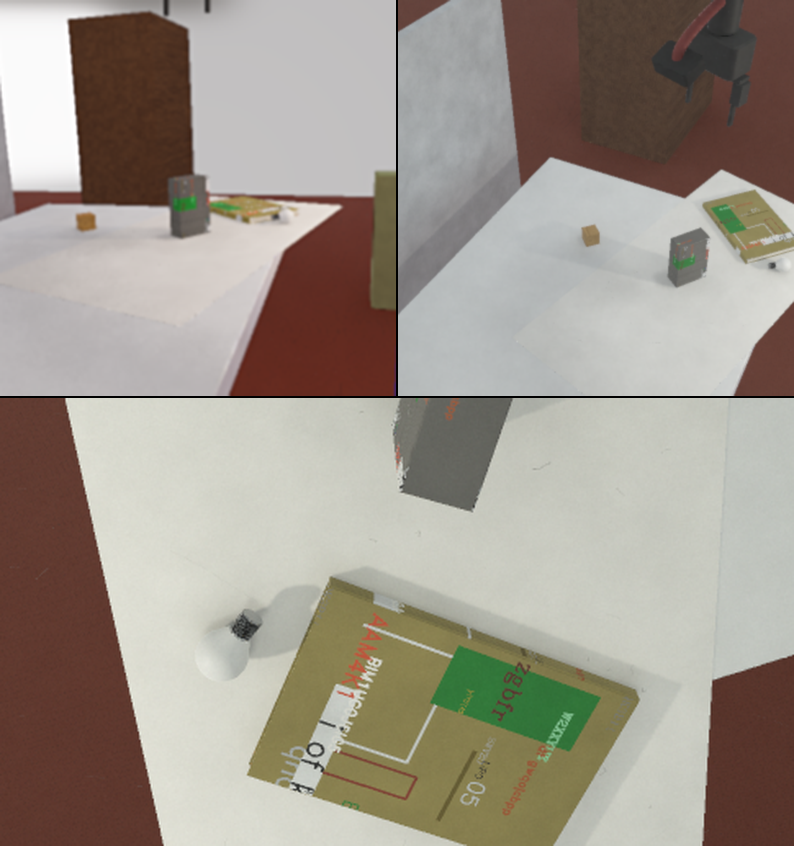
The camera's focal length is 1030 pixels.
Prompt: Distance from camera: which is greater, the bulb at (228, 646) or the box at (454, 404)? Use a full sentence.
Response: For the bulb at (228, 646) versus the box at (454, 404), the deeper object is the bulb.

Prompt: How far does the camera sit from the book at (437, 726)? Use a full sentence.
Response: Measured from the camera, the book at (437, 726) is 21.5 inches away.

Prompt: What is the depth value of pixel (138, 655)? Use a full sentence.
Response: Pixel (138, 655) appears at a camera distance of 21.0 inches.

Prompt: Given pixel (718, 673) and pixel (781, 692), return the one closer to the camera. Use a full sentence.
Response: In this photo, of pixel (718, 673) and pixel (781, 692), the one closer to the camera is pixel (718, 673).

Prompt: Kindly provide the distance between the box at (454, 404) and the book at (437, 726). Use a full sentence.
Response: The Euclidean distance from the box at (454, 404) to the book at (437, 726) measures 8.4 inches.

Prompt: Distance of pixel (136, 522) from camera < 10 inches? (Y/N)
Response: N

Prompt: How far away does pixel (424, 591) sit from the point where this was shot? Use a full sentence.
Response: From the look of it, pixel (424, 591) is 20.6 inches from the camera.

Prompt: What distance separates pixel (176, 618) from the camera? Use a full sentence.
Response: Looking through the camera, pixel (176, 618) is about 20.7 inches away.

